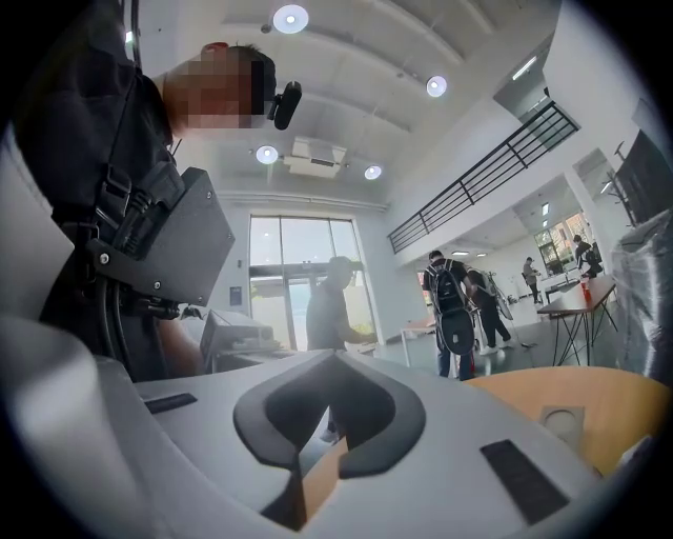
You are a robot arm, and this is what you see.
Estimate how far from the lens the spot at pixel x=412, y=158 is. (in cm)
It's about 498.1 centimeters away.
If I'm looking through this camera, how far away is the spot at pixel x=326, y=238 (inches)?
The camera is 241.9 inches from the spot at pixel x=326, y=238.
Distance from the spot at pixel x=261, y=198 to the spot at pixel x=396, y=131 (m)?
~5.494 meters
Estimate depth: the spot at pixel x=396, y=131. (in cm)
About 451.8 centimeters from the camera.
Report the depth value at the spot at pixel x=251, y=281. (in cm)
462.2 centimeters, roughly.
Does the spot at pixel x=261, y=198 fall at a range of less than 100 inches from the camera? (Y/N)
N
